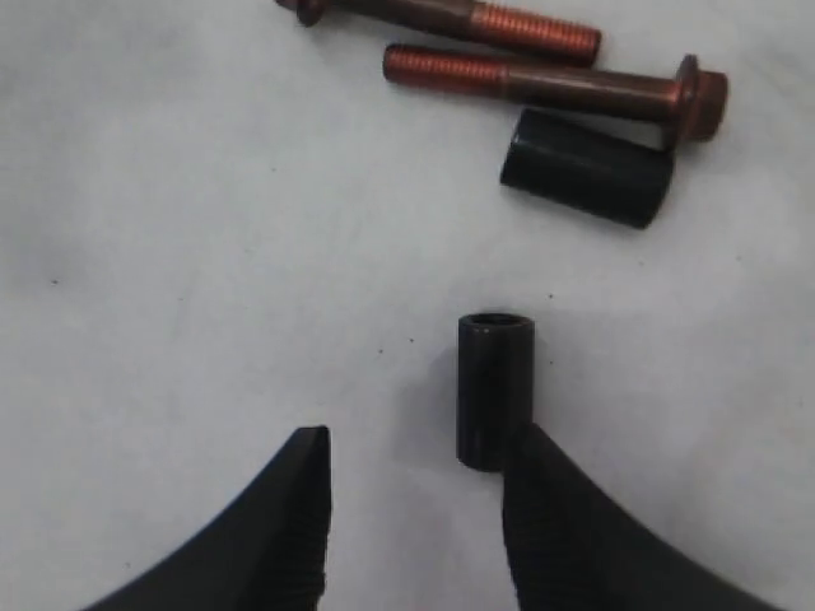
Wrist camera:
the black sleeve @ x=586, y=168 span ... 3.4 cm
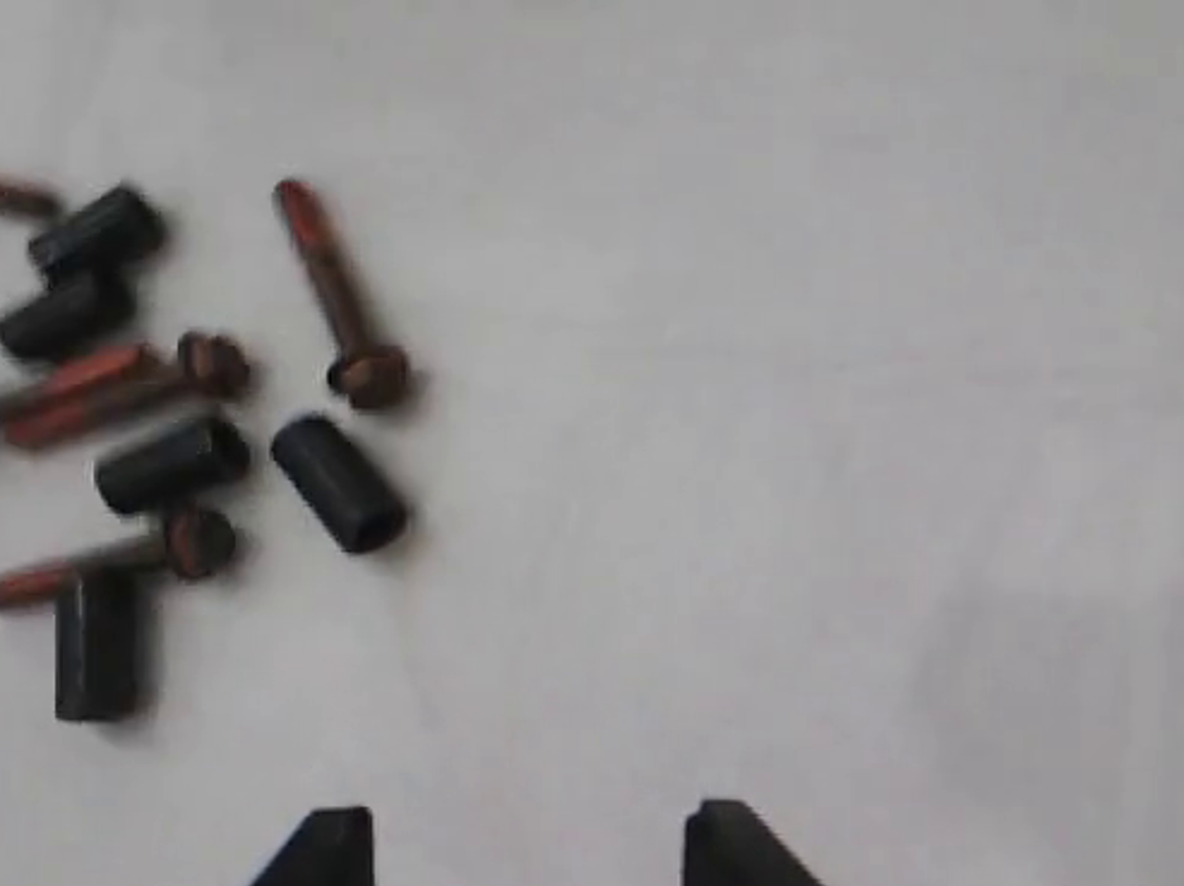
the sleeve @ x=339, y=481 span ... 3.7 cm
